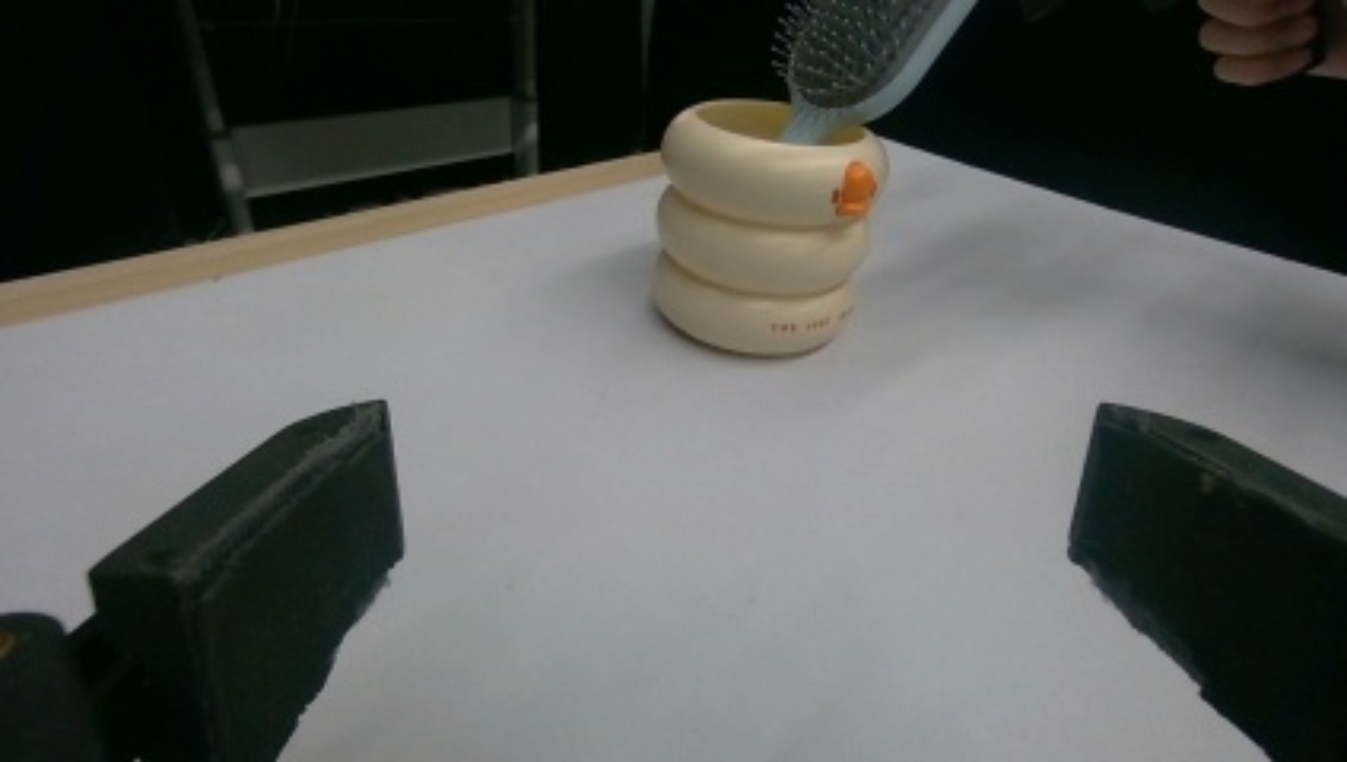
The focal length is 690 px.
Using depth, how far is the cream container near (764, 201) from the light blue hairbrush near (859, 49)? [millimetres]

Roughly 86 mm in a straight line.

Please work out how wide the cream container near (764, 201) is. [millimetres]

Around 97 mm across.

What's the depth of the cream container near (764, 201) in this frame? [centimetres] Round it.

28 cm or so.

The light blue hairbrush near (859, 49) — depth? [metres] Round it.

0.30 m from the camera.

